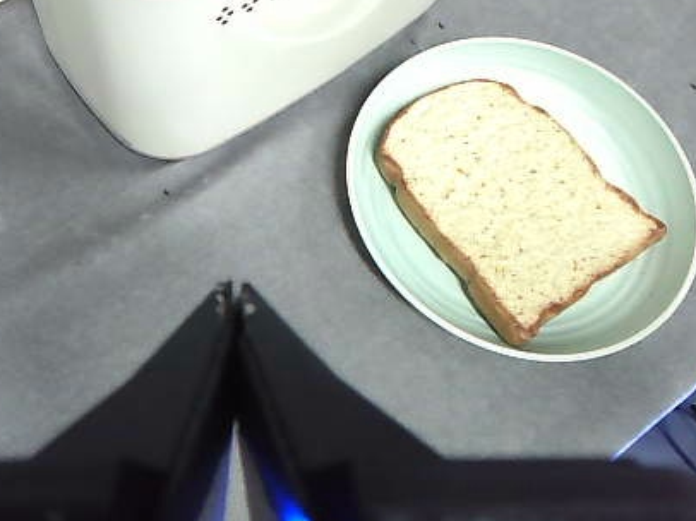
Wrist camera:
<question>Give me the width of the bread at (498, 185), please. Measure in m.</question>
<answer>0.142 m</answer>
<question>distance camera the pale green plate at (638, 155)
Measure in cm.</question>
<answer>47.6 cm</answer>
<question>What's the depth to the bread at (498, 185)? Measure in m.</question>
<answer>0.458 m</answer>
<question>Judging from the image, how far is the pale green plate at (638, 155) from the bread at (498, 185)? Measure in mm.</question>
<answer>95 mm</answer>
